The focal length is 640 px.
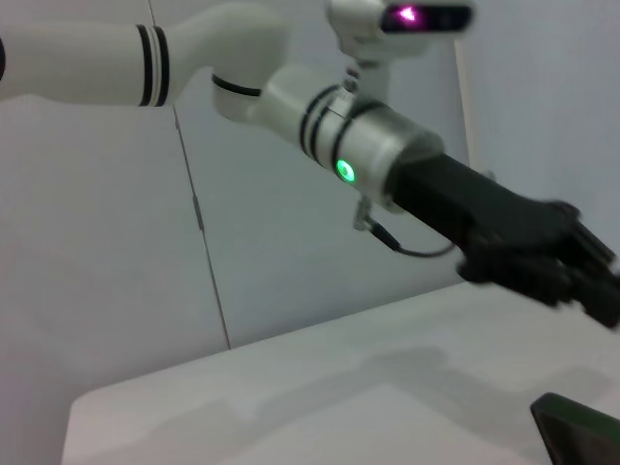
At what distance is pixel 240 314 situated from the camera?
906mm

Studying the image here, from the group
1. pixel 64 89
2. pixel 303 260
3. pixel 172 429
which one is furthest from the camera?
pixel 303 260

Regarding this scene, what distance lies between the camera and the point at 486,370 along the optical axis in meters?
0.671

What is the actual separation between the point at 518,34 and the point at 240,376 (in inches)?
21.81

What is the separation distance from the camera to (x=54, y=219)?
807mm

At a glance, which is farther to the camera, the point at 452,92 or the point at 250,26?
the point at 452,92

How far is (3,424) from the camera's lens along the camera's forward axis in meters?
0.825

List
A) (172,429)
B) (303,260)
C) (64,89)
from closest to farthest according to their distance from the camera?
(64,89) < (172,429) < (303,260)

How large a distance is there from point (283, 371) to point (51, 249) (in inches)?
13.06

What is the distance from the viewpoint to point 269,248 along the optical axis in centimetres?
90.5

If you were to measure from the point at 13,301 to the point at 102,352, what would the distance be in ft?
0.423

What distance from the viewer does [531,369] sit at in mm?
658

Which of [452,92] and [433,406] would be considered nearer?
[433,406]

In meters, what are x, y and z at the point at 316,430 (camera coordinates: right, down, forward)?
(0.006, 0.187, 0.608)

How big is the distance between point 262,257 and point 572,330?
41.0 centimetres

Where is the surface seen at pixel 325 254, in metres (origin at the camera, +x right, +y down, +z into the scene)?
(0.023, 0.032, 0.933)

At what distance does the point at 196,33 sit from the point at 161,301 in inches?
18.07

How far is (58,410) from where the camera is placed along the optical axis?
84.5 centimetres

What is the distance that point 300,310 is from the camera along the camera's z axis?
3.063 ft

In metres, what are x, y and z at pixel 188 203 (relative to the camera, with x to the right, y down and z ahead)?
(-0.163, -0.039, 0.857)

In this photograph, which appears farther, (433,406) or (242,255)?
(242,255)

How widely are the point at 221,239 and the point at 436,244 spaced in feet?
1.117

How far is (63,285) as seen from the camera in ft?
2.701
